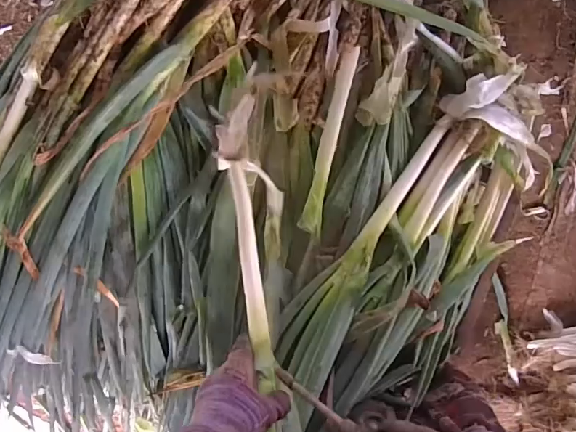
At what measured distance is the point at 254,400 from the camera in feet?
1.228

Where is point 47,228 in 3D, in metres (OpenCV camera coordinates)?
(-0.340, 0.014, 0.568)

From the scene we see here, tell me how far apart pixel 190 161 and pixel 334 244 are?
25.0cm

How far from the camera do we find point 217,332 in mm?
610

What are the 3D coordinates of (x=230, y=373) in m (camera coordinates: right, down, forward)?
(-0.053, 0.145, 0.394)

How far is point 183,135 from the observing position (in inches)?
26.38

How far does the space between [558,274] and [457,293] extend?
2.357ft

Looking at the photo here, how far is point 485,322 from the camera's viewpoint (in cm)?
122.0

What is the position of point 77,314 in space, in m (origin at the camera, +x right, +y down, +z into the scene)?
(-0.309, 0.141, 0.592)

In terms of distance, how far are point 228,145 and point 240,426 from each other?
380 mm

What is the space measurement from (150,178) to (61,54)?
0.237 meters

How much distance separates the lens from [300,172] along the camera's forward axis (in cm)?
67.1

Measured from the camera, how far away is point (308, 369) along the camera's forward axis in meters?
0.550

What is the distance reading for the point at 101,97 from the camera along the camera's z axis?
57.3cm

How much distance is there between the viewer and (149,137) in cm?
61.2

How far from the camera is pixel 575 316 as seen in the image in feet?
3.793
